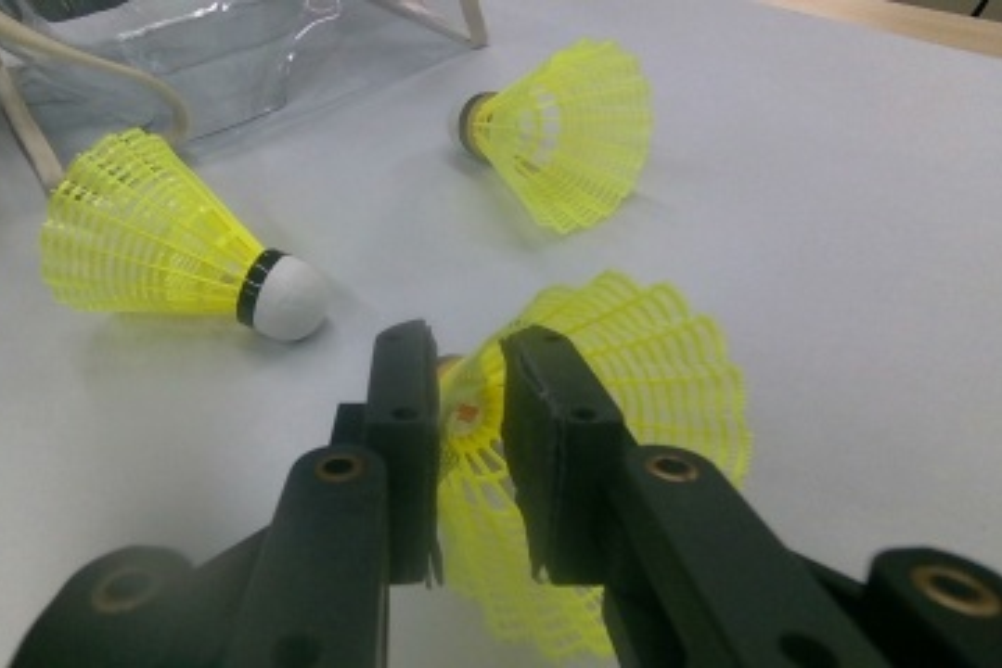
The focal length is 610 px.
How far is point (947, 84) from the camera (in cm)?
26.6
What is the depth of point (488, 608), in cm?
11.9
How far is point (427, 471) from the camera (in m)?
0.078
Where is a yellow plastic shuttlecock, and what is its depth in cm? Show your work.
Position in the image: (560, 132)
Opposite edges: (501, 178), (648, 99)
Size in the image = √((648 - 501)² + (178 - 99)²) = 167 px
Real size ≈ 5.9 cm
Distance from the camera = focal length · real size / size in the image = 610 · 5.9 / 167 = 21.6 cm
